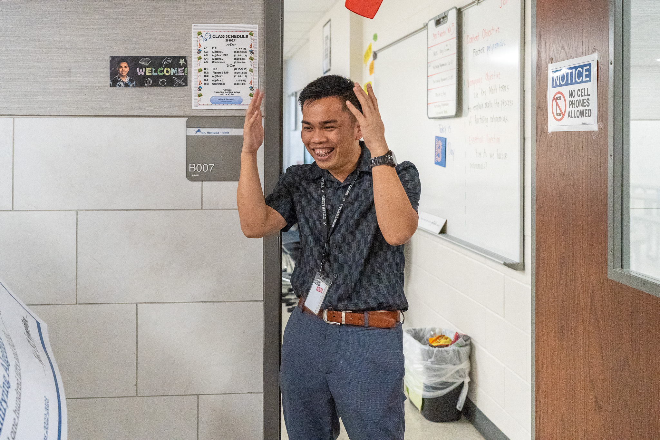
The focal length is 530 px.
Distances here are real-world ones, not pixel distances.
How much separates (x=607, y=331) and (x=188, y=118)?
1.45 m

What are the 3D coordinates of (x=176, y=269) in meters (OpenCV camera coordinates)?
(-0.48, 0.16, 1.66)

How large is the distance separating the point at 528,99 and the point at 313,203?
45.4 inches

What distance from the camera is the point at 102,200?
1.62 m

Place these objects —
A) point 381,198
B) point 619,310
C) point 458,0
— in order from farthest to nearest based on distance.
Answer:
point 458,0 → point 619,310 → point 381,198

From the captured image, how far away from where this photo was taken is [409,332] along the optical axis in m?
3.07

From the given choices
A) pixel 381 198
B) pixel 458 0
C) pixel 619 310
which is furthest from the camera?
pixel 458 0

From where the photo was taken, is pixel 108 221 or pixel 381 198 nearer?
pixel 381 198

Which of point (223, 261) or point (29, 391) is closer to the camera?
point (29, 391)

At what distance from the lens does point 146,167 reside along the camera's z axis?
5.33 feet

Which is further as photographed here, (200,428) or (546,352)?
(546,352)

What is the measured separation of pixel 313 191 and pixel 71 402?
1000 mm

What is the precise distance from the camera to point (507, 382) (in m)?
2.38

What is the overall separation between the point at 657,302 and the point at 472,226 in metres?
1.29

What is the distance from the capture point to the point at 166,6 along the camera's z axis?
1.58 metres

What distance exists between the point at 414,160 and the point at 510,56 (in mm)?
1387

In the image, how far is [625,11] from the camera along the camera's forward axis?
5.02 feet

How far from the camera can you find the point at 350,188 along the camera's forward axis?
149 cm

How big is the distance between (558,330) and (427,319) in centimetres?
157

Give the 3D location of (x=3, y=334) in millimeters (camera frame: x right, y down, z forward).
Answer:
(-415, 145, 672)

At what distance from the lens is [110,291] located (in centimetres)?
165

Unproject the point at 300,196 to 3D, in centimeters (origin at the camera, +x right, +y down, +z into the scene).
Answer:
(-9, -7, 156)

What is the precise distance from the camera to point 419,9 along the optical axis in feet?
10.9
